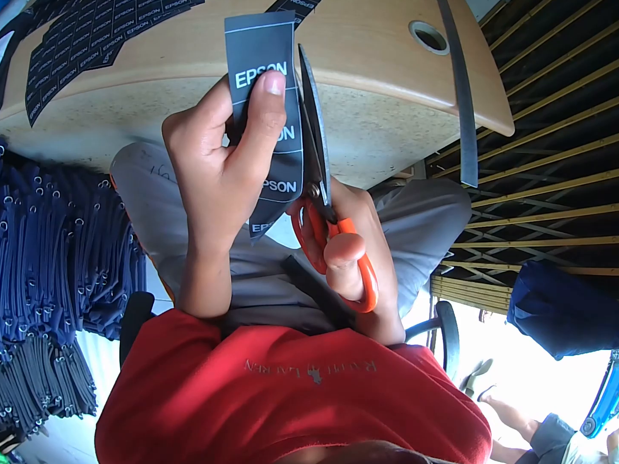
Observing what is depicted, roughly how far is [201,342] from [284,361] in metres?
0.10

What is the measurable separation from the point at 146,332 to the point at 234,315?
13.9 cm

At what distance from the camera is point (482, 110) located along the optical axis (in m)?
0.27

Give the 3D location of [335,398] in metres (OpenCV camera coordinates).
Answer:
(0.029, 0.170, 0.228)

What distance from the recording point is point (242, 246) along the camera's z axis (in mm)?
432

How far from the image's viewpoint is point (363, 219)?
188 mm

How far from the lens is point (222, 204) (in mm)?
154

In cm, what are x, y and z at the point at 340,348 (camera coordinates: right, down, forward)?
(4.1, 14.9, 31.4)

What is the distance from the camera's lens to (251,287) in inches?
15.50

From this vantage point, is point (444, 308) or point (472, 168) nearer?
point (472, 168)

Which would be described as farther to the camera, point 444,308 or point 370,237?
point 444,308

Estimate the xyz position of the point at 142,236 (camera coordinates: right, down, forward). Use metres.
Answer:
(-0.292, 0.010, 0.394)

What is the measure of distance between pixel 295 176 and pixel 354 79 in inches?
6.37

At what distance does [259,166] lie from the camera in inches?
5.53

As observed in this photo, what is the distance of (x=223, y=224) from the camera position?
0.17 metres

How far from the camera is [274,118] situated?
12.3 cm

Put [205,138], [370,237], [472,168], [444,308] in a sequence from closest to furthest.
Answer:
[205,138] → [370,237] → [472,168] → [444,308]

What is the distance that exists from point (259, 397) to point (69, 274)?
0.67 m

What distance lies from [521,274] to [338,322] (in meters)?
0.52

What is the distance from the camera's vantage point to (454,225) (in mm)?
478

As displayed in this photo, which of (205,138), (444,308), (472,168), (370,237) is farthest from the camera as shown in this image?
(444,308)

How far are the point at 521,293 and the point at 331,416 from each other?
22.15 inches
